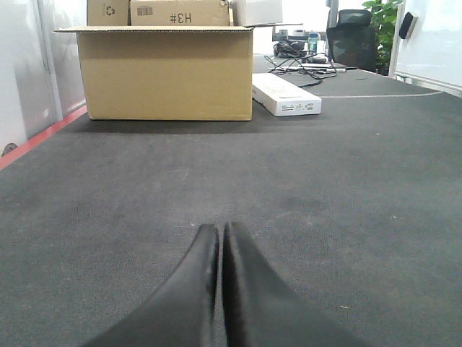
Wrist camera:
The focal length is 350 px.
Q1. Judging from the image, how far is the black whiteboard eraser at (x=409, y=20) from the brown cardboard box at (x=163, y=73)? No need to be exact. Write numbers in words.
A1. one thousand two hundred thirty-five millimetres

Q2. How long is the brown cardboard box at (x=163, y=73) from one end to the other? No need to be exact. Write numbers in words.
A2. four hundred thirty-eight millimetres

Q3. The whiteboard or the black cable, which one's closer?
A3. the whiteboard

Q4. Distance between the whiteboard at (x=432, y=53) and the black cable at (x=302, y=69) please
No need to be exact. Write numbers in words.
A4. six hundred ninety-two millimetres

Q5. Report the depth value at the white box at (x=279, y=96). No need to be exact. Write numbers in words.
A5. one thousand seventy-four millimetres

